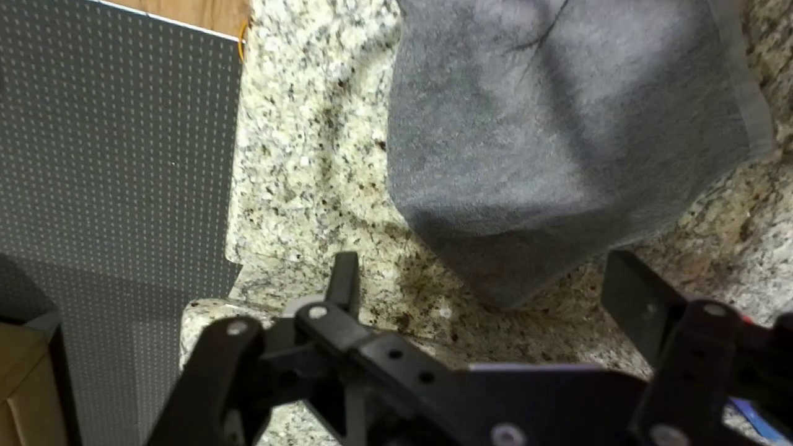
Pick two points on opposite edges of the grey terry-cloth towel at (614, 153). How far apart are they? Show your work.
True size: about 32.0 cm
Edge pixels: (388, 153), (762, 153)
Size in pixels = 762 - 388 = 374 px
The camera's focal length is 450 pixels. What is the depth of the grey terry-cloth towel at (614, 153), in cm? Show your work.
Depth = focal length * true size / size in pixels = 450 * 32.0 / 374 = 38.5 cm
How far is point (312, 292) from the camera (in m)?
0.479
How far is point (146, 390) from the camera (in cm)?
205.5
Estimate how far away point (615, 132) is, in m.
0.374
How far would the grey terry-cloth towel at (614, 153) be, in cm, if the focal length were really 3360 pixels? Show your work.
Depth = focal length * true size / size in pixels = 3360 * 32.0 / 374 = 287.5 cm
